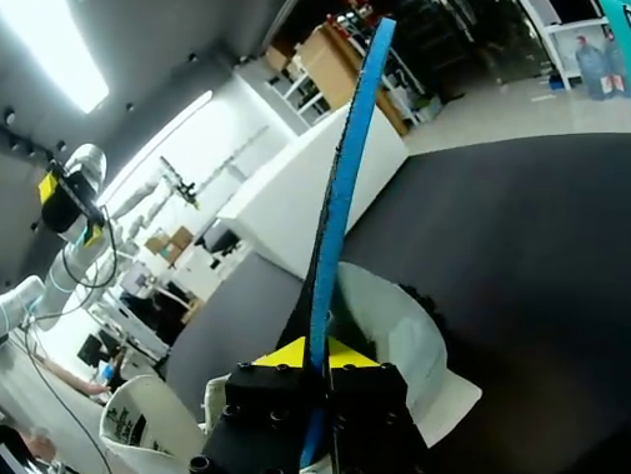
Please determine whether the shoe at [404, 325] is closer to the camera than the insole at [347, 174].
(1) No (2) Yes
(1) No

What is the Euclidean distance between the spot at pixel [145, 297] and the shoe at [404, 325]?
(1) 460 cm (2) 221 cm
(1) 460 cm

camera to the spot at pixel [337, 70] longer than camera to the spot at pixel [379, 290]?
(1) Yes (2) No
(1) Yes

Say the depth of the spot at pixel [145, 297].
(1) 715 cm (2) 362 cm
(2) 362 cm

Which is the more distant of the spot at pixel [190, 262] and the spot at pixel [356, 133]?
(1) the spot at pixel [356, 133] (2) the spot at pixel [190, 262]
(2) the spot at pixel [190, 262]

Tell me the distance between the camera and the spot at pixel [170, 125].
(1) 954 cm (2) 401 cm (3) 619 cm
(2) 401 cm

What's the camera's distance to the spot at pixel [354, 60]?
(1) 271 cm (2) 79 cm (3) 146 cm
(1) 271 cm

